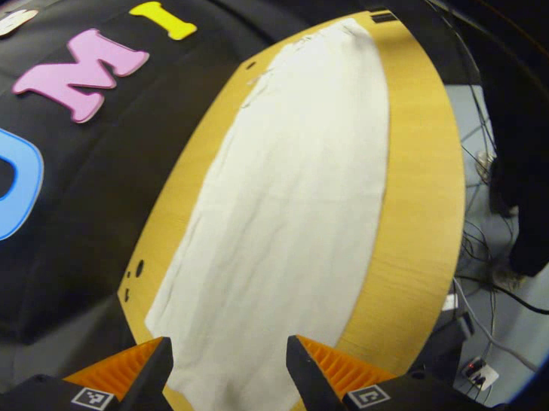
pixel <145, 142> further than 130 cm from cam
no
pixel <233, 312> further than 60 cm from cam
no
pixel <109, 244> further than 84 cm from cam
no
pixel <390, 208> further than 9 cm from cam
yes
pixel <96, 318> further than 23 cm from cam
yes
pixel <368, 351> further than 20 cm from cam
no
